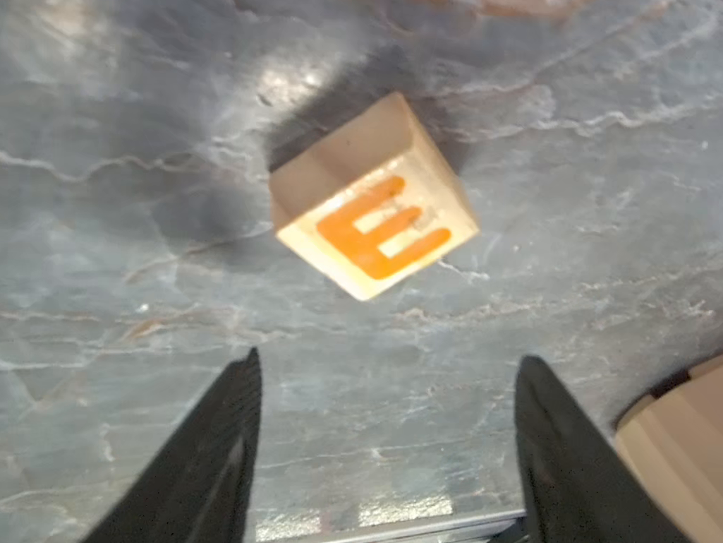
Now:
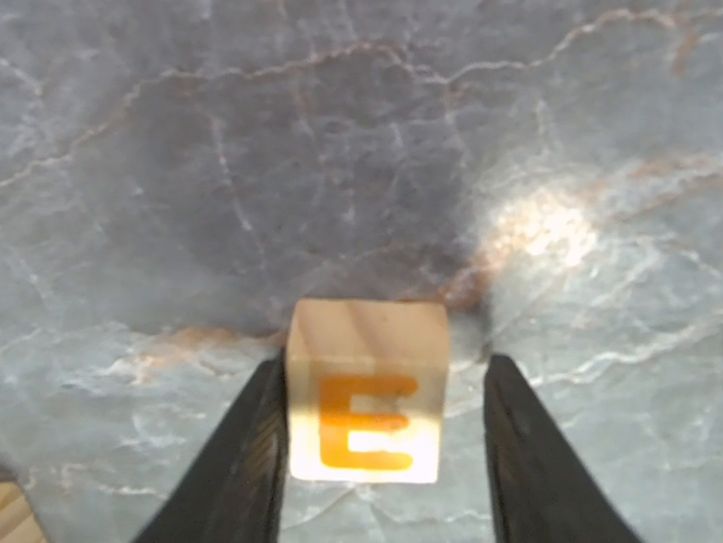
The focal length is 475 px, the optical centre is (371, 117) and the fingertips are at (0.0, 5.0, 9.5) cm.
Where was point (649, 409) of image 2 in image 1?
[606, 174]
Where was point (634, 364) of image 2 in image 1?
[626, 128]
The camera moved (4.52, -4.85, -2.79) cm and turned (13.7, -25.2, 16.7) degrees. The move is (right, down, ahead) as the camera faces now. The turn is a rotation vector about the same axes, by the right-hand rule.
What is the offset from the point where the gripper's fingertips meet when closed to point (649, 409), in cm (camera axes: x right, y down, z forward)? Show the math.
Same point in image 1: (606, 174)
Lens distortion: small
Without the rotation = (606, 174) rotated by (-13.7, 25.2, -16.7) degrees = (1027, 200)
Parallax in x = 1027 - 649 = 378 px
Pixels from centre = 1027 - 371 = 656 px
Depth = (focal length · move right - pixels from centre · move ahead) / parallax = (475 · 4.52 - 656 · (-2.79)) / 378 = (2147 - (-1830.24)) / 378 = 3977.24 / 378 = 10.5 cm
Right of the camera ≈ 6.1 cm
Down from the camera ≈ 6.1 cm
Offset = (right, down, depth) - fingertips = (6.1, 6.1, 10.5) - (0.0, 5.0, 9.5) = (6.1, 1.1, 1.0) cm
If I closed now, would that point be between the fingertips? no
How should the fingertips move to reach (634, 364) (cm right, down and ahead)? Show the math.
Same point in image 1: (626, 128)
Lens distortion: small
Without the rotation = (626, 128) rotated by (-13.7, 25.2, -16.7) degrees = (1026, 124)
Parallax in x = 1026 - 634 = 392 px
Pixels from centre = 1026 - 371 = 655 px
Depth = (focal length · move right - pixels from centre · move ahead) / parallax = (475 · 4.52 - 655 · (-2.79)) / 392 = (2147 - (-1827.45)) / 392 = 3974.45 / 392 = 10.1 cm
Right of the camera ≈ 5.5 cm
Down from the camera ≈ 5.0 cm
Offset = (right, down, depth) - fingertips = (5.5, 5.0, 10.1) - (0.0, 5.0, 9.5) = (5.5, 0.0, 0.6) cm
If I closed now, would that point be between the fingertips? no
